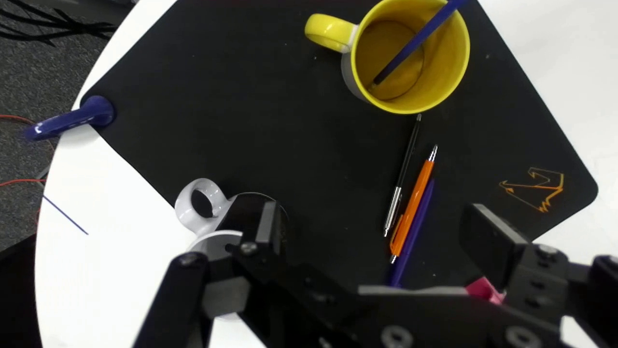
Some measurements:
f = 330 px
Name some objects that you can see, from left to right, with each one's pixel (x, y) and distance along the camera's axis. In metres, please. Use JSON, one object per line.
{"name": "dark blue plastic object", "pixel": [97, 110], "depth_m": 0.334}
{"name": "white mug", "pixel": [212, 241], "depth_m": 0.328}
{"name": "black desk mat", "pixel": [236, 96], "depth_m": 0.337}
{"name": "black pen", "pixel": [396, 199], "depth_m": 0.352}
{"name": "orange pen", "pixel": [398, 239], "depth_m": 0.363}
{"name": "purple pen", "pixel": [418, 218], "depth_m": 0.358}
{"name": "yellow mug", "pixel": [428, 76], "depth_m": 0.290}
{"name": "blue pen", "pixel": [429, 29], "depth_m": 0.232}
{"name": "pink object", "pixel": [482, 288], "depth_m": 0.376}

